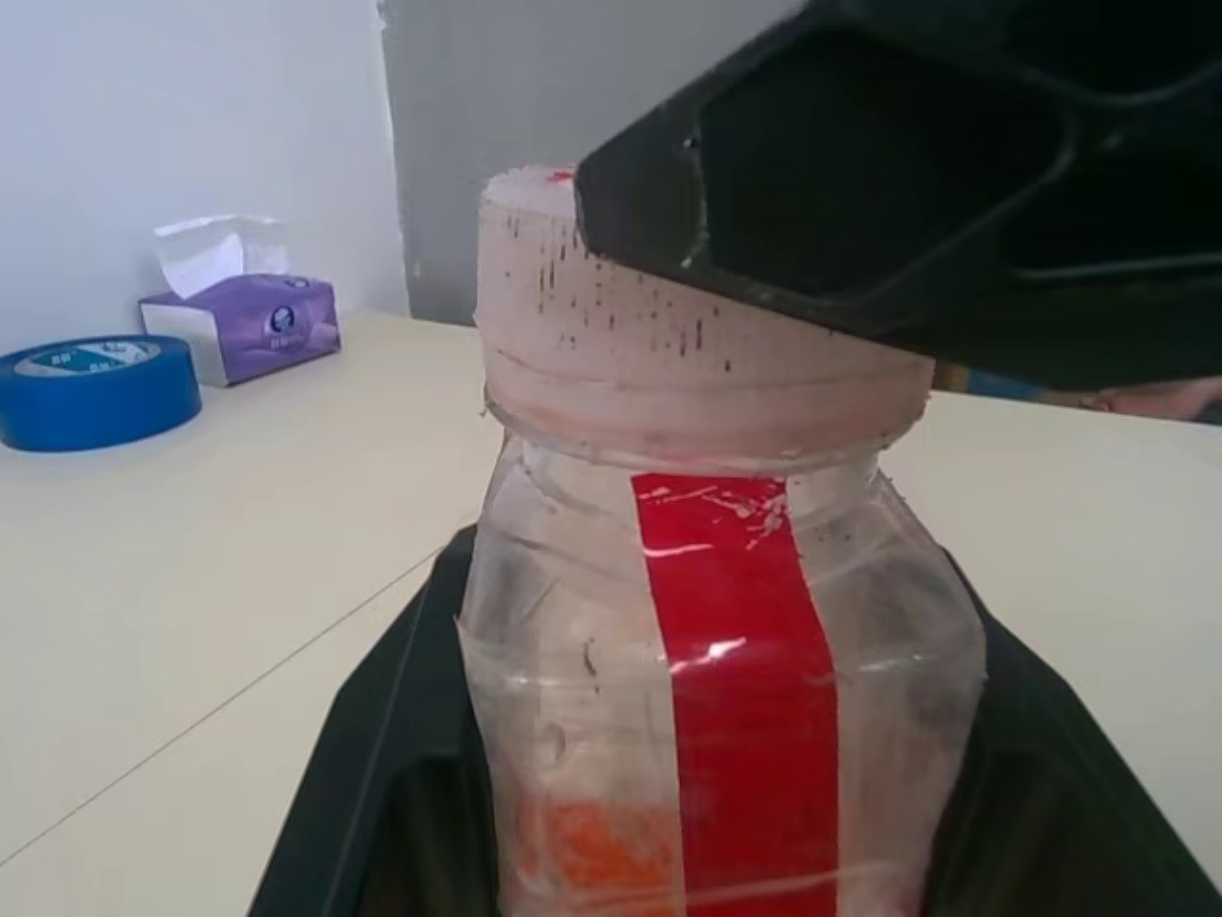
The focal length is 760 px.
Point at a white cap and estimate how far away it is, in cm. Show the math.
Location: (608, 358)
Edge pixels: (480, 266), (840, 455)
Size in the image = √((840 − 480)² + (455 − 266)²) = 407 px
True size ≈ 3.3 cm
Depth = focal length × true size ÷ size in the image = 760 × 3.3 ÷ 407 = 6.2 cm
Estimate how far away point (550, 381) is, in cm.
6.0
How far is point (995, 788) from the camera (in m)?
0.060
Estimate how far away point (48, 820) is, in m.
0.218
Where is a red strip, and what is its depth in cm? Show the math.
Location: (749, 654)
Edge pixels: (675, 704), (832, 684)
Size in the image = √((832 − 675)² + (704 − 684)²) = 158 px
True size ≈ 1.2 cm
Depth = focal length × true size ÷ size in the image = 760 × 1.2 ÷ 158 = 5.8 cm
